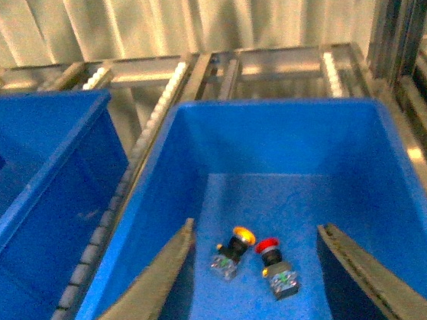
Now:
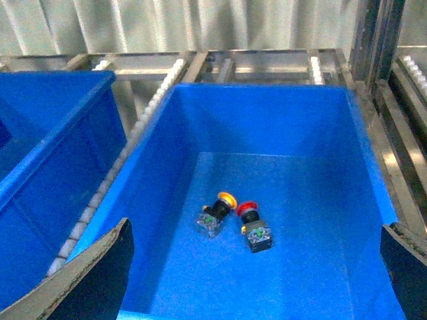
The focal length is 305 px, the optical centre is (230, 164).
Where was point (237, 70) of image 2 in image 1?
[244, 71]
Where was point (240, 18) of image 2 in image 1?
[243, 13]
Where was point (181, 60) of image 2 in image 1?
[183, 64]
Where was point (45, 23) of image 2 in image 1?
[37, 31]
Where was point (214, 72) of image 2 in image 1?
[219, 74]
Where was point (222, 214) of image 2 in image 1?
[239, 253]
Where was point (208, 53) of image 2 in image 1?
[212, 54]
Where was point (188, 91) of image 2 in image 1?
[193, 111]
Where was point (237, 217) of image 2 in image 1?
[256, 255]
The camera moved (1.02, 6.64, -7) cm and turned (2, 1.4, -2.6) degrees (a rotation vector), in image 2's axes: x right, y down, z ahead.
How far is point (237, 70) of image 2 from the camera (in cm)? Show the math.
Match in image 1: (244, 71)
Lens distortion: small
With the camera's turn undone = (244, 71) rotated by (-2, -1.4, 2.6) degrees = (240, 83)
Shift in y = 83 - 70 = 13 px
Pixels from centre = 83 - 164 = -81 px
Depth = (focal length * move down - pixels from centre * move ahead) / shift = (305 * 6.64 - (-81) * (-7)) / 13 = (2025.2 - 567) / 13 = 1458.2 / 13 = 112.2 cm
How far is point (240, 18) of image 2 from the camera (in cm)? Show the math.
Match in image 1: (243, 13)
Lens distortion: small
With the camera's turn undone = (243, 13) rotated by (-2, -1.4, 2.6) degrees = (242, 27)
Shift in y = 27 - 18 = 9 px, too small to triangulate
Depth ≈ 108.3 cm
